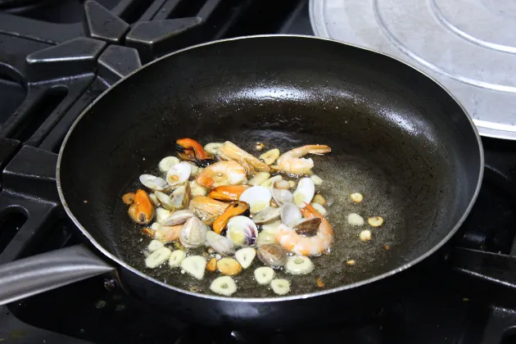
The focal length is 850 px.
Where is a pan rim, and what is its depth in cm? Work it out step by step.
Position in the image: (288, 296)
Opposite edges: (56, 178), (478, 188)
Size in pixels = √((478 - 56)² + (188 - 178)²) = 422 px
True size ≈ 27.1 cm
Depth = focal length · true size / size in pixels = 850 · 27.1 / 422 = 54.6 cm
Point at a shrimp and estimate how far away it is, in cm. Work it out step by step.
Position in the image: (306, 242)
Opposite edges: (278, 242), (332, 230)
Size in pixels = √((332 - 278)² + (242 - 230)²) = 55 px
True size ≈ 4.3 cm
Depth = focal length · true size / size in pixels = 850 · 4.3 / 55 = 66.5 cm
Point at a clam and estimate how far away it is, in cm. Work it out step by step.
Position in the image: (256, 198)
Opposite edges: (239, 197), (270, 199)
Size in pixels = √((270 - 239)² + (199 - 197)²) = 31 px
True size ≈ 2.5 cm
Depth = focal length · true size / size in pixels = 850 · 2.5 / 31 = 68.5 cm
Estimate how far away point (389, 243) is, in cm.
66.8
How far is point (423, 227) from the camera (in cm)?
67.0
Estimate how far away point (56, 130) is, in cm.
72.6
